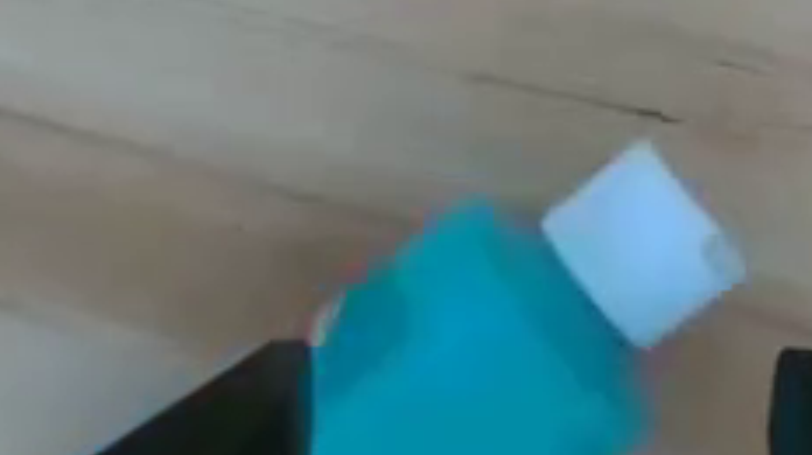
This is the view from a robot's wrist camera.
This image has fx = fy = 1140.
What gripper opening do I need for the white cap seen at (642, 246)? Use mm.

It's about 26 mm across.

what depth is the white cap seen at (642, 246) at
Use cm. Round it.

The camera is 21 cm from the white cap seen at (642, 246).

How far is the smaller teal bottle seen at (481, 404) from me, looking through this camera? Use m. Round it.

I'd estimate 0.19 m.

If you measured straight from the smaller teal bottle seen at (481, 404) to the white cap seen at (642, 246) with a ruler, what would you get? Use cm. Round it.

Somewhere around 5 cm.

